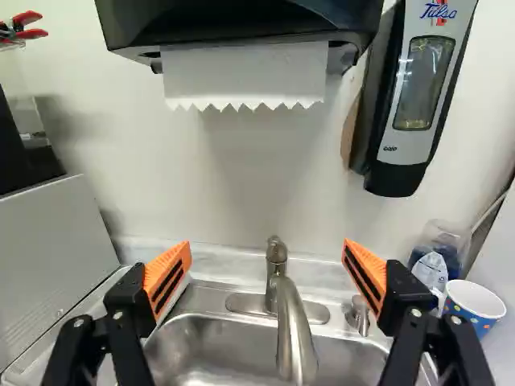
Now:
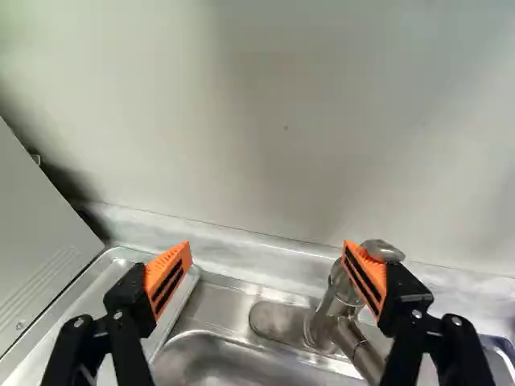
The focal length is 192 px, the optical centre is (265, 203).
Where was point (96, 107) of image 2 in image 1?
[142, 173]
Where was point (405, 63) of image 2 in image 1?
[284, 155]
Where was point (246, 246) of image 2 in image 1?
[224, 254]
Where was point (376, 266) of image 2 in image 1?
moved
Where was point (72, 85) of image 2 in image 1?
[131, 162]
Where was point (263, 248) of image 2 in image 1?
[235, 255]
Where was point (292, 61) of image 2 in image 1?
[241, 154]
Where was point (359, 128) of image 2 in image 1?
[274, 180]
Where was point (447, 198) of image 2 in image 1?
[324, 211]
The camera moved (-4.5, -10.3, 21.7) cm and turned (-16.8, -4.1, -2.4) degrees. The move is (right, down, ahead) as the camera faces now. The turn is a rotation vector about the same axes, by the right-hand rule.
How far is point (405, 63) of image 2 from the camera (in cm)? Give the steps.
In image 1: (284, 155)
Lens distortion: small
With the camera's turn undone = (284, 155) rotated by (16.8, 4.1, 2.4) degrees = (305, 89)
Disparity in x = 305 - 405 = -100 px
Pixels from centre = 305 - 265 = 40 px
Depth = (focal length * move right - pixels from centre * move ahead) / disparity = (192 * (-4.5) - 40 * 21.7) / (-100) = (-864 - 868) / (-100) = -1732 / (-100) = 17.3 cm
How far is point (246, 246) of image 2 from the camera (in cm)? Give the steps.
In image 1: (224, 254)
Lens distortion: small
With the camera's turn undone = (224, 254) rotated by (16.8, 4.1, 2.4) degrees = (238, 195)
Disparity in y = 195 - 246 = -51 px
Pixels from centre = 195 - 203 = -8 px
Depth = (focal length * move down - pixels from centre * move ahead) / disparity = (192 * (-10.3) - (-8) * 21.7) / (-51) = (-1977.6 - (-173.6)) / (-51) = -1804 / (-51) = 35.4 cm
